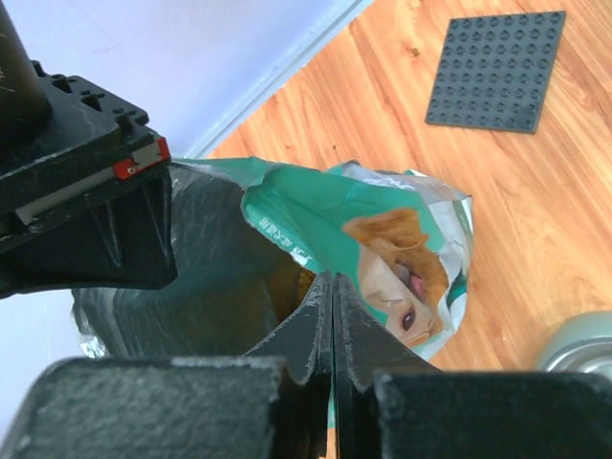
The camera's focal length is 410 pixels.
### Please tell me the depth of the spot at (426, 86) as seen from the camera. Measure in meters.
Roughly 0.510 meters

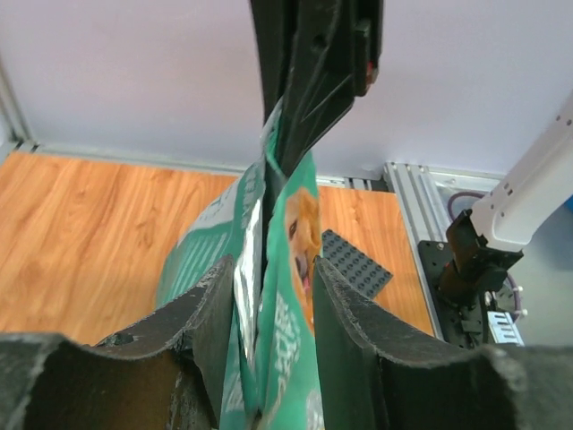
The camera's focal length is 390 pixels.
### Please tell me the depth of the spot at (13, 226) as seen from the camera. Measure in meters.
Roughly 0.566 meters

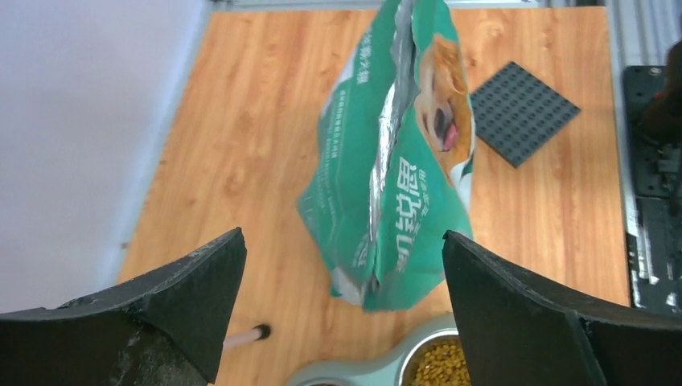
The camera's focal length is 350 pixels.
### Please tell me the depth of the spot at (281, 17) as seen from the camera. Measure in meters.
Roughly 0.660 meters

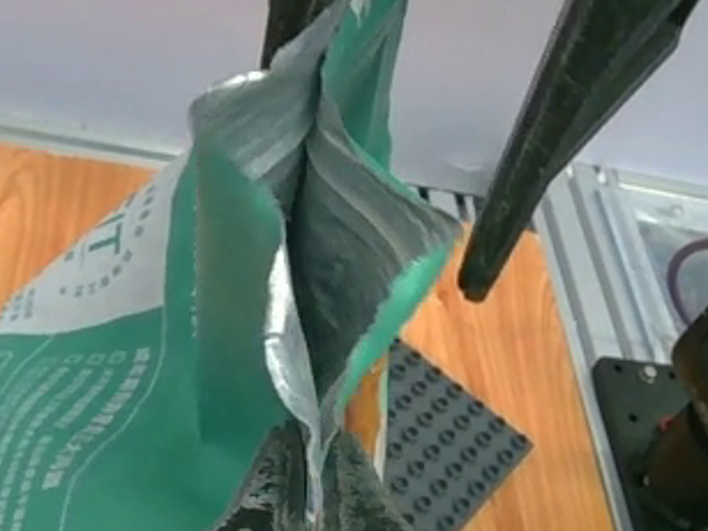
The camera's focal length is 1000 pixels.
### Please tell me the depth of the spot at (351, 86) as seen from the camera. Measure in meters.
Roughly 0.171 meters

